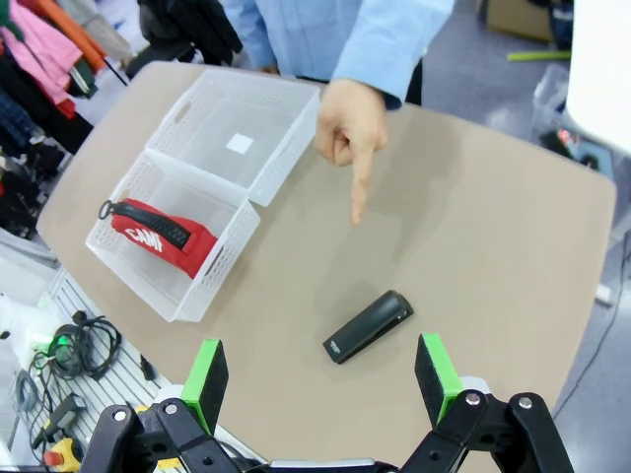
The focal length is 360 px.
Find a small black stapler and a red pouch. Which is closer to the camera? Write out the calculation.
Small black stapler: at (390, 309), depth ≈ 40.4 cm
Red pouch: at (182, 241), depth ≈ 49.2 cm
Compare the depths: 40.4 < 49.2
Closer: small black stapler
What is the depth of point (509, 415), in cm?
8.5
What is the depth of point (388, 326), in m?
0.438
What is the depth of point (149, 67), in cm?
89.9
